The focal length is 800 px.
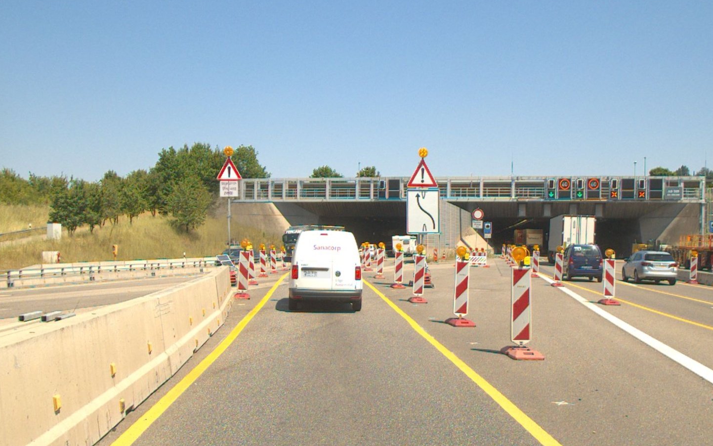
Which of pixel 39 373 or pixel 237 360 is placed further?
pixel 237 360

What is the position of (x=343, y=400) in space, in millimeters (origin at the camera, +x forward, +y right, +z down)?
(7994, -135, 1707)

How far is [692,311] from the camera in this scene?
2079cm

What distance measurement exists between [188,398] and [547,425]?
358 cm

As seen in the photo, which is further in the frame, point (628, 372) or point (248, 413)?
point (628, 372)

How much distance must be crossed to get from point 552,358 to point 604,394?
2880 millimetres

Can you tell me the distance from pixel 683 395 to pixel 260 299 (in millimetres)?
14741

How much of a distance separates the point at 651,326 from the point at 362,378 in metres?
9.32

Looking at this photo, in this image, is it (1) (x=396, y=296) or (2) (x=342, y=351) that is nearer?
(2) (x=342, y=351)

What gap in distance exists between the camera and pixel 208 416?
727cm

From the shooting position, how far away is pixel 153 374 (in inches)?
321

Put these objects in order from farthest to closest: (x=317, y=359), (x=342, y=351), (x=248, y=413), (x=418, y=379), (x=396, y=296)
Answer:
1. (x=396, y=296)
2. (x=342, y=351)
3. (x=317, y=359)
4. (x=418, y=379)
5. (x=248, y=413)

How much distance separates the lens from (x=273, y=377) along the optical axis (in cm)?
948

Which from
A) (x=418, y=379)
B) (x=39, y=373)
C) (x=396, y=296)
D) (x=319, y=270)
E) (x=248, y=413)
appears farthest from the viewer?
(x=396, y=296)

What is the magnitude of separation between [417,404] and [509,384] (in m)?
1.74

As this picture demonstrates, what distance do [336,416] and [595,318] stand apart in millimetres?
12224

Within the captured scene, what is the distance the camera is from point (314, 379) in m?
9.24

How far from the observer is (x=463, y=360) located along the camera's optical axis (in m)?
11.0

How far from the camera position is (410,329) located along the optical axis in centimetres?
1515

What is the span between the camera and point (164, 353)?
9.08m

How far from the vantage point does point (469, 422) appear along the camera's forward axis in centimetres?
716

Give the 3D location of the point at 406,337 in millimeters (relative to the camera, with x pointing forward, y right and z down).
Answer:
(13773, 872, 1889)

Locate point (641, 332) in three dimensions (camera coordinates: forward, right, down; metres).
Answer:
(15.80, 5.65, 2.06)
